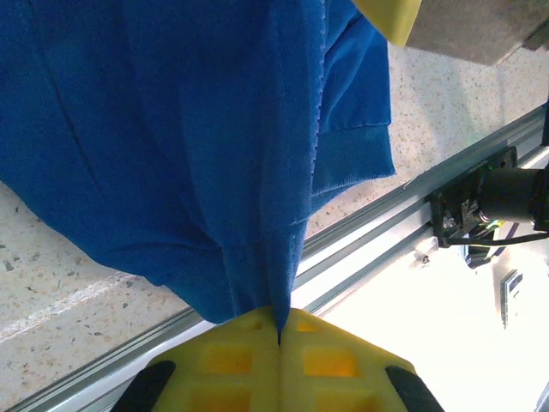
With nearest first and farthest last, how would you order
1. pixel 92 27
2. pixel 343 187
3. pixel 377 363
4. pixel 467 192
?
1. pixel 377 363
2. pixel 92 27
3. pixel 343 187
4. pixel 467 192

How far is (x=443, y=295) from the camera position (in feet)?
1.316

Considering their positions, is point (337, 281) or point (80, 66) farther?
point (337, 281)

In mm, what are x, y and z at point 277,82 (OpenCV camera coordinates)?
(1, -34, 92)

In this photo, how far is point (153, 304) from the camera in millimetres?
203

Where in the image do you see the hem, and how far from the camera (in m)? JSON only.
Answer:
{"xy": [353, 158], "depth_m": 0.255}

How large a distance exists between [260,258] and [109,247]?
9.3 cm

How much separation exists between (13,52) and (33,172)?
48 millimetres

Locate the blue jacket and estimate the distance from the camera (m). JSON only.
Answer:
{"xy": [171, 129], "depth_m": 0.145}

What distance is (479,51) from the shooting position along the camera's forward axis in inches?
3.75

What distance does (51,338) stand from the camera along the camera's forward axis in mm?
175

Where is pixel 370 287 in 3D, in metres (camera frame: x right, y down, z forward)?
(0.092, 0.078, 0.321)

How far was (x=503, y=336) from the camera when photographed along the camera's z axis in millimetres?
522

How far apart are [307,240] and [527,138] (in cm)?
43.9

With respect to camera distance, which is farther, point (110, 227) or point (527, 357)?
point (527, 357)

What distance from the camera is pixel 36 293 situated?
0.553 ft

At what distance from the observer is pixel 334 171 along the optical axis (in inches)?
9.80

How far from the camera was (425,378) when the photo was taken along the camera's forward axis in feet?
1.311

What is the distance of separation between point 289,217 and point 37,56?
0.127 meters
